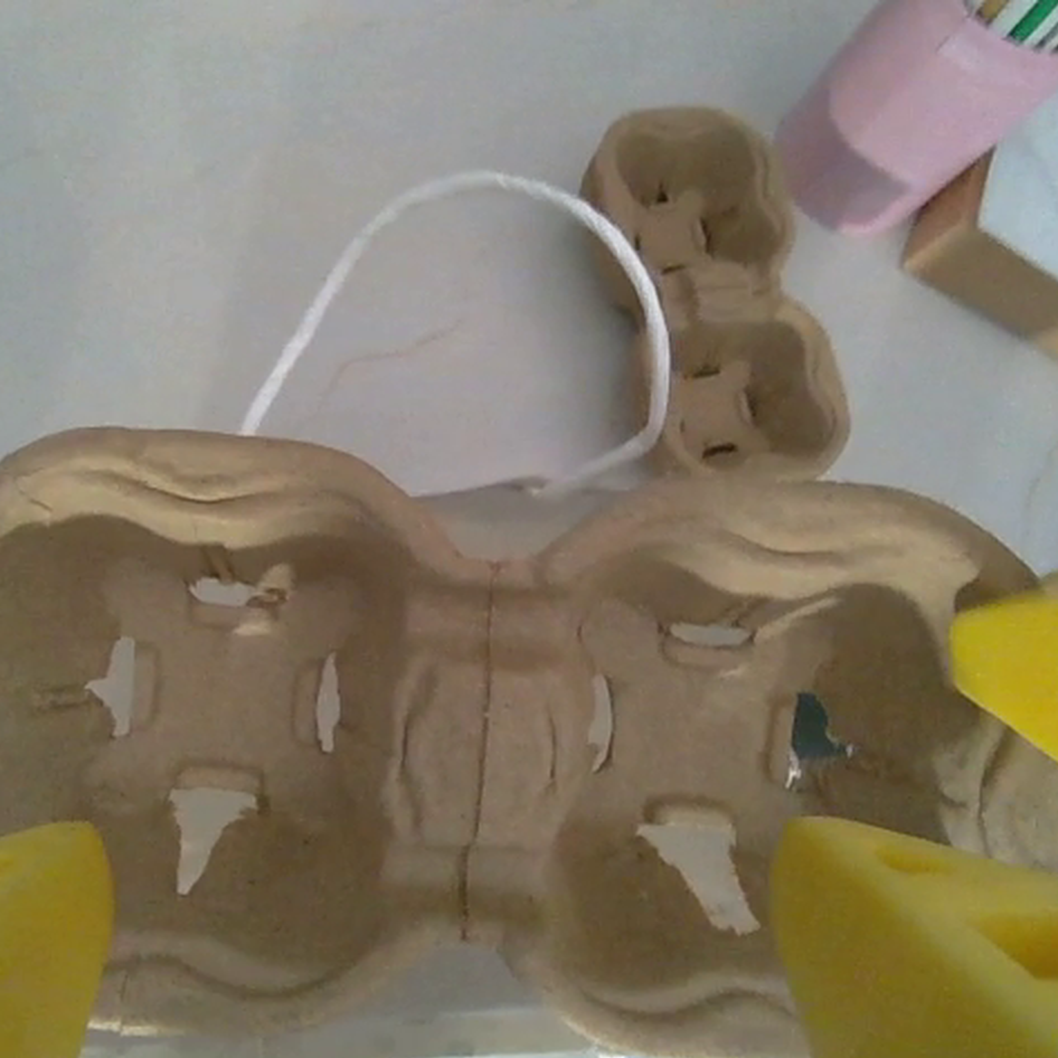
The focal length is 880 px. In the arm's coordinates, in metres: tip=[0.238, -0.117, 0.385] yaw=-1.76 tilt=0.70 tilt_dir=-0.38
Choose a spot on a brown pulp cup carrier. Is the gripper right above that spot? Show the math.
Brown pulp cup carrier: at (555, 777)
Spot straight below the gripper: (388, 821)
Offset right in the image ≈ 0.028 m
Offset up in the image ≈ 0.007 m
Image right, in the arm's axes = (cos(yaw), sin(yaw)) = (cos(-1.76), sin(-1.76)) = (-0.188, -0.982)
Image up, in the arm's axes = (-sin(yaw), cos(yaw)) = (0.982, -0.188)
Move = offset right * image right + offset up * image up = 0.028 * (-0.188, -0.982) + 0.007 * (0.982, -0.188) = (0.002, -0.029) m
Goal = tip + move = (0.238, -0.117) + (0.002, -0.029) = (0.240, -0.146) m
Length of the move = sqrt(0.002^2 + (-0.029)^2) = 0.029 m
Lined up (within 0.02 m)? 0.029 >= 0.02, so no
